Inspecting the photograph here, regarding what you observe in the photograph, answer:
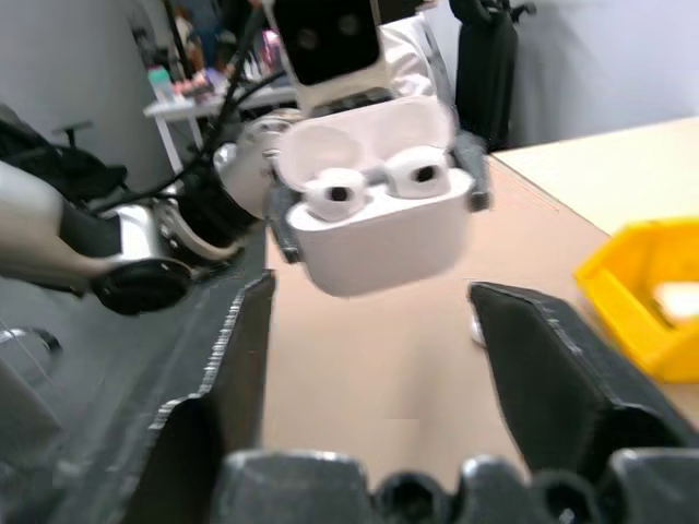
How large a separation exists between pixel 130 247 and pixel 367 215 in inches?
9.09

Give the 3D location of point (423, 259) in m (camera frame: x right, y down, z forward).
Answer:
(0.024, -0.001, 0.130)

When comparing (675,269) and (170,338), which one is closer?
(170,338)

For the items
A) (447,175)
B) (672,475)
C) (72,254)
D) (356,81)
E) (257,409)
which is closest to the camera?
(672,475)

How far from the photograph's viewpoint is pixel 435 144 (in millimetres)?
127

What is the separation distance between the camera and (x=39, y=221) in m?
0.253

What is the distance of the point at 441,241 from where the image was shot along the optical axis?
0.127m

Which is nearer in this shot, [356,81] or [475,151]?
[475,151]

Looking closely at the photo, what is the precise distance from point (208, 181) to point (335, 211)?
191 mm

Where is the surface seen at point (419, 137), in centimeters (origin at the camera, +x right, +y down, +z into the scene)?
(2.2, -3.6, 12.7)

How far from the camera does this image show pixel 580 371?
64mm

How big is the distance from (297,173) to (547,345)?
81mm

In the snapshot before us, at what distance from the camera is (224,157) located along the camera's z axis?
0.277 m

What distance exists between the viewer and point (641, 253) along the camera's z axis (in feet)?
1.127

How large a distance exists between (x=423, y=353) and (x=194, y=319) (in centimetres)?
30.6

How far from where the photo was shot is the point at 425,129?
12.7 cm

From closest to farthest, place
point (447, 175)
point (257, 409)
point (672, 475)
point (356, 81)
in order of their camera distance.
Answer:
point (672, 475), point (257, 409), point (447, 175), point (356, 81)

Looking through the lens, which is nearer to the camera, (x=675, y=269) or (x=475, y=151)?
(x=475, y=151)

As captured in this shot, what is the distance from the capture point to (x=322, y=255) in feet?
0.410

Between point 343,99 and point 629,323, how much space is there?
0.255 metres

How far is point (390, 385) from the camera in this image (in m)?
0.329

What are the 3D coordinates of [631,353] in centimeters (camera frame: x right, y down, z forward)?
(19.7, 6.4, 29.5)
